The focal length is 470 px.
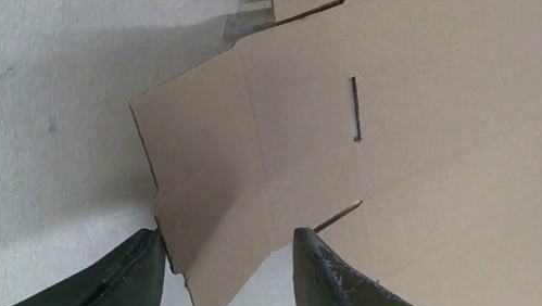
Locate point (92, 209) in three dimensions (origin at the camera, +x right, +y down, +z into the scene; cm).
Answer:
(-6.4, 2.0, 16.5)

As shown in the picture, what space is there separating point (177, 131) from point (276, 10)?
2.35 inches

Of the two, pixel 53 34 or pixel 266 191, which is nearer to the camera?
pixel 53 34

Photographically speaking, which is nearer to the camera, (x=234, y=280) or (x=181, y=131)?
(x=181, y=131)

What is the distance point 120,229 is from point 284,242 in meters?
0.07

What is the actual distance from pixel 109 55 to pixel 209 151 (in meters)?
0.05

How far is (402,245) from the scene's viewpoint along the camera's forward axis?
243 mm

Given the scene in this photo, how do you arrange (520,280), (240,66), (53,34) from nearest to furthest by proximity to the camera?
(53,34) < (240,66) < (520,280)

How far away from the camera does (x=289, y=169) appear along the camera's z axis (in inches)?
7.60

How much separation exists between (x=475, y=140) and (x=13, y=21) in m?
0.22

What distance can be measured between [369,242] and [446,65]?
0.09 m

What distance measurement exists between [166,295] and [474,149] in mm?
174

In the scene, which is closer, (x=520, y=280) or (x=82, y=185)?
(x=82, y=185)

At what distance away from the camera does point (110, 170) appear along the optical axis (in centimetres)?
16.5

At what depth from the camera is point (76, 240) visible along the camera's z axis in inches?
6.47

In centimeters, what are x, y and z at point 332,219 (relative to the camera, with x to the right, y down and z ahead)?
(2.8, 3.0, 21.4)

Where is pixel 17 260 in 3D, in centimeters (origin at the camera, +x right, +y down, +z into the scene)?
(-8.7, 3.7, 15.6)

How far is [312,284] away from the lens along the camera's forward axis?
0.10 m

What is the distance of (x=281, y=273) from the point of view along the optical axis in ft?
0.70

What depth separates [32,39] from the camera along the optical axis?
14.3 centimetres

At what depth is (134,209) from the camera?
172 millimetres

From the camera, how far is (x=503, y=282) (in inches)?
11.64

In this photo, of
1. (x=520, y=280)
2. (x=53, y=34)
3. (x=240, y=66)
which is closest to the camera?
(x=53, y=34)
